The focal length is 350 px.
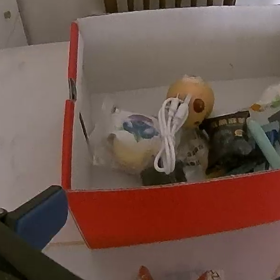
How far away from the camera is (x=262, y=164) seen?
1.031ft

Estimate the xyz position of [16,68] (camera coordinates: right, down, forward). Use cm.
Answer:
(-18.1, -9.9, 47.8)

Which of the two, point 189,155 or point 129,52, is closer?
point 189,155

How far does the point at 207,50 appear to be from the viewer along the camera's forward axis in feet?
1.29

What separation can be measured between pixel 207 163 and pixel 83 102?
136 mm

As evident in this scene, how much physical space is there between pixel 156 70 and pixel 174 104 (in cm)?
12.5

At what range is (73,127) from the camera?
0.27 meters

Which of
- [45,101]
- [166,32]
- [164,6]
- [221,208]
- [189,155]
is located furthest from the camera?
[164,6]

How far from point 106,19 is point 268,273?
0.30 meters

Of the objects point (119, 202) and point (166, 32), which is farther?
point (166, 32)

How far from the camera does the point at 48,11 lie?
3.674 feet

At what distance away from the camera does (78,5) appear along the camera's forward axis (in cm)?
111.8

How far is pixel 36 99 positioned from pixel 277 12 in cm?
31.6

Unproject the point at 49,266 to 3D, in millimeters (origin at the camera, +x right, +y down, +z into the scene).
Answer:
(-20, 28, 72)

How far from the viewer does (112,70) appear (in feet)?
1.33

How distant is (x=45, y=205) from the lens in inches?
4.68

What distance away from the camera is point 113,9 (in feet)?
3.49

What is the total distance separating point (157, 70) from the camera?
0.41 metres

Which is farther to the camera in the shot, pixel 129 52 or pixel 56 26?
pixel 56 26

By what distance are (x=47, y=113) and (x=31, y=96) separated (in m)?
0.04

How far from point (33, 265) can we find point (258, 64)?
406 mm

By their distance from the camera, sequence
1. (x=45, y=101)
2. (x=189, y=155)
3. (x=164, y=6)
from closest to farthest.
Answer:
(x=189, y=155)
(x=45, y=101)
(x=164, y=6)

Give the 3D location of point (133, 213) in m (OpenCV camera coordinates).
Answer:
(-0.005, 0.054, 0.251)
